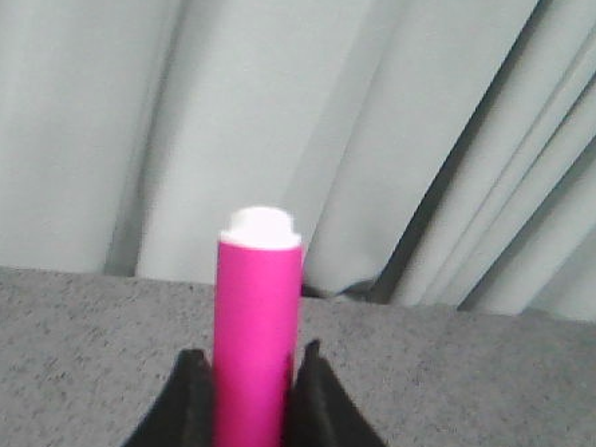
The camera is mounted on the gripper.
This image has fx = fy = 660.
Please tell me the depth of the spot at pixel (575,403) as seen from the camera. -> Roughly 0.564 meters.
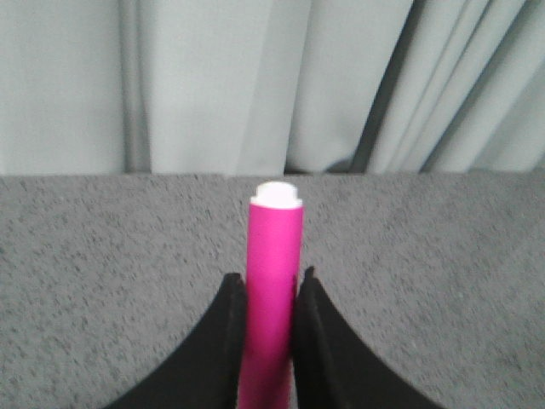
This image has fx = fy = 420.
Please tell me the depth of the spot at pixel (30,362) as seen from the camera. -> Roughly 0.220 meters.
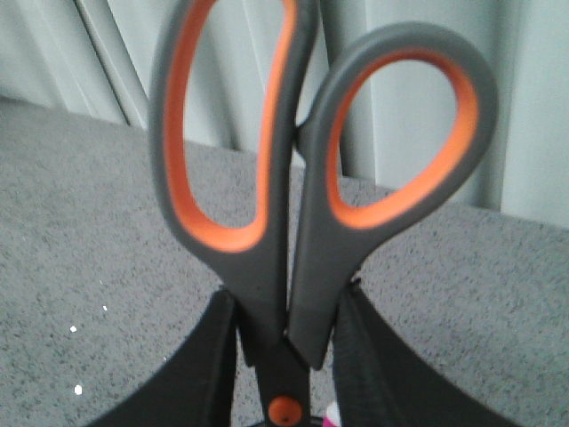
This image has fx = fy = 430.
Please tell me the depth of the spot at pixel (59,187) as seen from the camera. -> Roughly 0.522 meters.
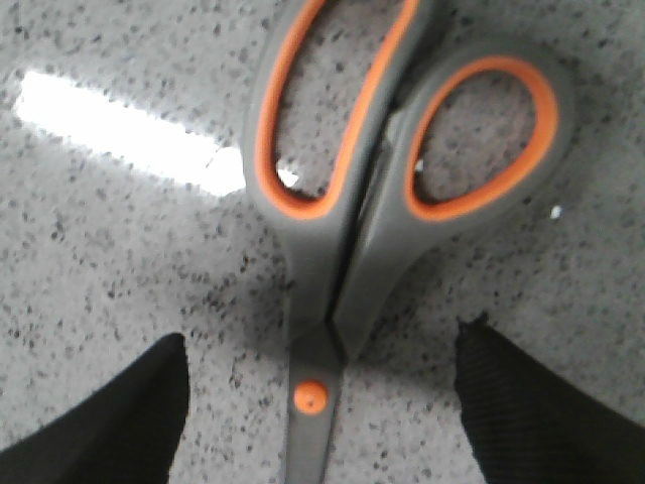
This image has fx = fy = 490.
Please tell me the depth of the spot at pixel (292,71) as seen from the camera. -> Roughly 0.129 meters.
